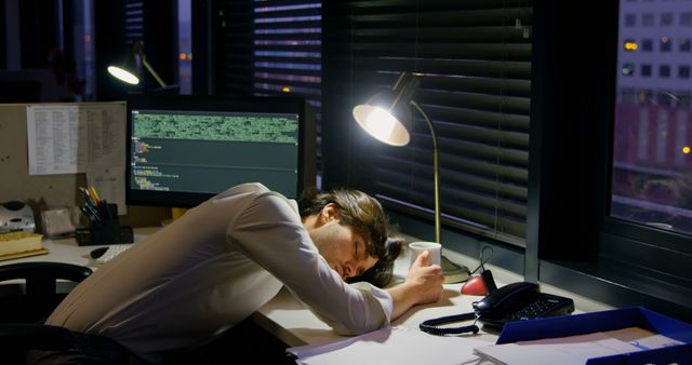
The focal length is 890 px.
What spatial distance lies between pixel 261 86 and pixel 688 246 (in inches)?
96.3

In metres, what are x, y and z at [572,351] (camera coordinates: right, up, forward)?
(0.45, -0.34, 1.77)

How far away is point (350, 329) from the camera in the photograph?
77.6 inches

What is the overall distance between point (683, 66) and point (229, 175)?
146cm

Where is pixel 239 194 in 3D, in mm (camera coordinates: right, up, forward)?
(-246, -29, 2047)

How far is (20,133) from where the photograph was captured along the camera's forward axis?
9.70ft

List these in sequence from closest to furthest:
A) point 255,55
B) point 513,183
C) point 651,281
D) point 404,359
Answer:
point 404,359 → point 651,281 → point 513,183 → point 255,55

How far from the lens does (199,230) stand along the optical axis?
2033 millimetres

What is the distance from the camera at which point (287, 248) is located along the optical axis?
6.37 ft

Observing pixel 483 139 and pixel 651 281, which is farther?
pixel 483 139

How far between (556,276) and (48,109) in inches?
69.4

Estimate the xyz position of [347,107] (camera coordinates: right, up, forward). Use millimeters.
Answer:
(6, 278, 3277)

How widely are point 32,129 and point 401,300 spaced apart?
151cm

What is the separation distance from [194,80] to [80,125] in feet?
4.91

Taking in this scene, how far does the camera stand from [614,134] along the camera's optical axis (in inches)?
93.0

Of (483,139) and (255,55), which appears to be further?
(255,55)

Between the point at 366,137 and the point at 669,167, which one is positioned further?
the point at 366,137

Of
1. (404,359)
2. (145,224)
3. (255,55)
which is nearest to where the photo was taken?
(404,359)

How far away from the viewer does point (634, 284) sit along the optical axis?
216 centimetres

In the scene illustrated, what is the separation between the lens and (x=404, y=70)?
118 inches

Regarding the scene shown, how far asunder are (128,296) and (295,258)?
0.41 m

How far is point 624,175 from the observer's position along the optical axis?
92.7 inches

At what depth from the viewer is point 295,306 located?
2225 mm
